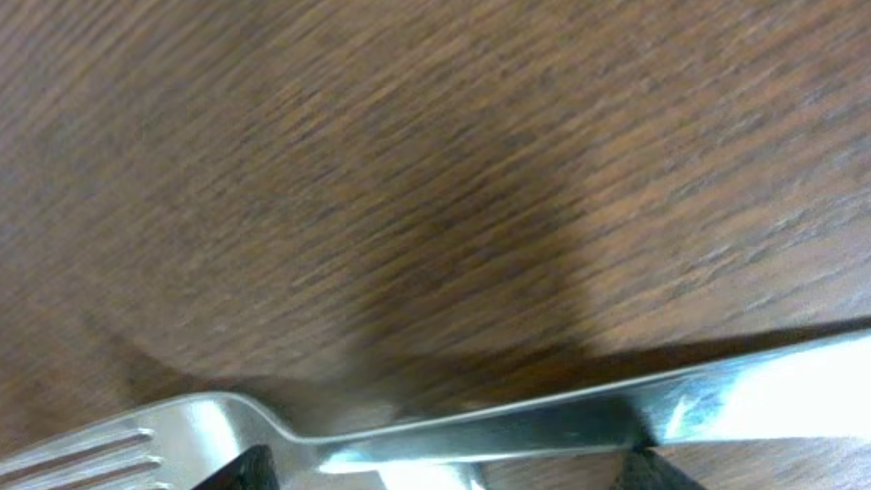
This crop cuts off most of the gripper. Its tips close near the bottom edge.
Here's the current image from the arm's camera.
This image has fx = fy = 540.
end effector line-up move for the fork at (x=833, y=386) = Right 6 centimetres, up 2 centimetres
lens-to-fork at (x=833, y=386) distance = 9 centimetres
